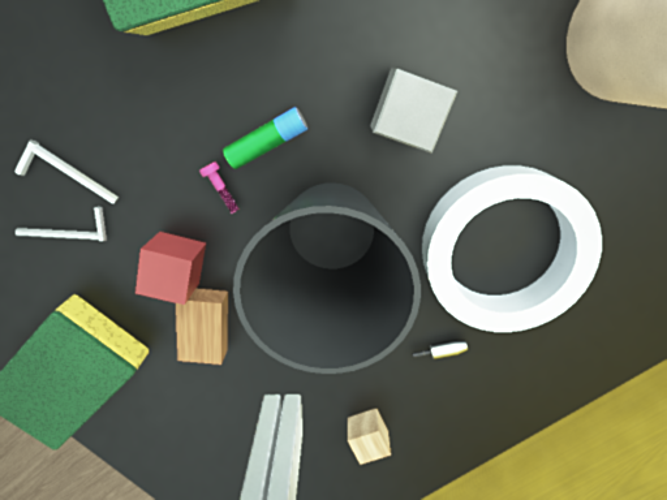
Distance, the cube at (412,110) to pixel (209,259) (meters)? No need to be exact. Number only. 0.16
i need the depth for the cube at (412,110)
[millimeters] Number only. 241
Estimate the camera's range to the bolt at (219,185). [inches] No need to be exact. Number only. 11
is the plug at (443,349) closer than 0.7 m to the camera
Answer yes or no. yes
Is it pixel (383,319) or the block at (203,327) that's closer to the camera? pixel (383,319)
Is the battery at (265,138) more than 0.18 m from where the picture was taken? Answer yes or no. yes
